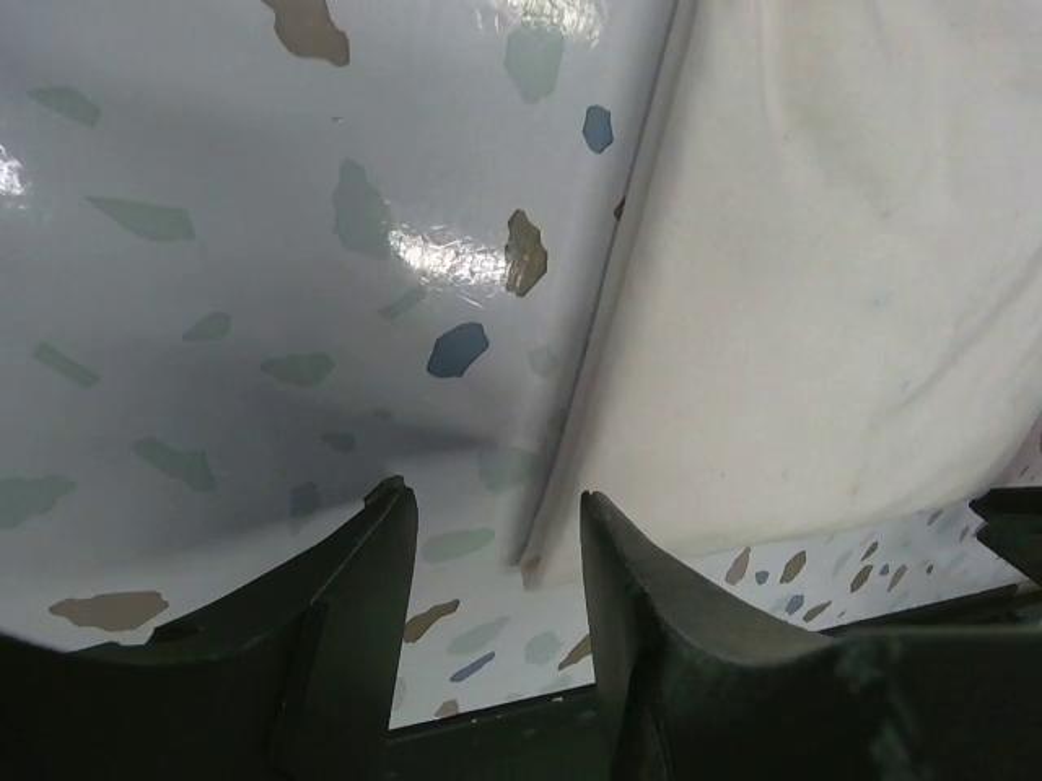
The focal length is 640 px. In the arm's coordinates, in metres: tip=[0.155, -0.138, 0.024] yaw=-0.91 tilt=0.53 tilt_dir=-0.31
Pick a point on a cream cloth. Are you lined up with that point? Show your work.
Cream cloth: pixel (816, 357)
Spot straight below the gripper: (467, 458)
Offset right in the image: about 0.124 m
Offset up in the image: about 0.001 m
Image right, in the arm's axes = (cos(yaw), sin(yaw)) = (cos(-0.91), sin(-0.91)) = (0.614, -0.790)
Image up, in the arm's axes = (-sin(yaw), cos(yaw)) = (0.790, 0.614)
Move = offset right * image right + offset up * image up = 0.124 * (0.614, -0.790) + 0.001 * (0.790, 0.614) = (0.077, -0.097) m
Goal = tip + move = (0.155, -0.138) + (0.077, -0.097) = (0.232, -0.235) m
Distance to move = sqrt(0.077^2 + (-0.097)^2) = 0.124 m
Lined up (within 0.02 m)? 0.124 >= 0.02, so no
